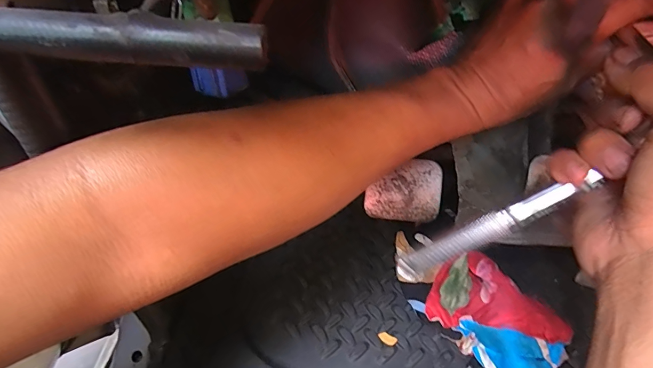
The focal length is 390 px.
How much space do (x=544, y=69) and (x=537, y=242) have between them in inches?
6.33

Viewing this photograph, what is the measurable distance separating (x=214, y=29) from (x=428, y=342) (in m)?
0.337

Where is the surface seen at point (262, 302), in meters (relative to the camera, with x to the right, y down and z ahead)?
(-0.060, 0.113, 0.373)

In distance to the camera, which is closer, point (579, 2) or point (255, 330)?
point (579, 2)

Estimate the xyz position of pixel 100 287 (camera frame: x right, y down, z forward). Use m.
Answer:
(-0.093, 0.043, 0.164)

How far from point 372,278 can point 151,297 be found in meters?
0.265

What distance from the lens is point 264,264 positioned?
387 mm

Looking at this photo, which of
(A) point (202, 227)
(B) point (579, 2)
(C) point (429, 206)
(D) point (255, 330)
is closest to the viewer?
(A) point (202, 227)

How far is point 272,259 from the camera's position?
39.0 cm

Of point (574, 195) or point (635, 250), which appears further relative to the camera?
point (574, 195)

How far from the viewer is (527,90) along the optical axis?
0.823 feet

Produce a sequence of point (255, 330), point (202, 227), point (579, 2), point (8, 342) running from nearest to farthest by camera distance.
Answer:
point (8, 342) → point (202, 227) → point (579, 2) → point (255, 330)

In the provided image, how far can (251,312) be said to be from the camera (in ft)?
1.199

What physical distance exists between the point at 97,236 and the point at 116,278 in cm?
2.0

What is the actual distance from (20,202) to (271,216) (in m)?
0.100

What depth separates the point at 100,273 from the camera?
0.535 feet

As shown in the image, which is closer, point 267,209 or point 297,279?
point 267,209

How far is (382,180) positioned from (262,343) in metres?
0.186

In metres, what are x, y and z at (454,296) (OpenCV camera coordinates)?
(0.119, 0.104, 0.358)

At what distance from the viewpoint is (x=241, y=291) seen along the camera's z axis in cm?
37.1

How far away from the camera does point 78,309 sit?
16.0 cm

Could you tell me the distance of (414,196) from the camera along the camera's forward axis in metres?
0.302

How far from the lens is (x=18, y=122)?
0.176 meters
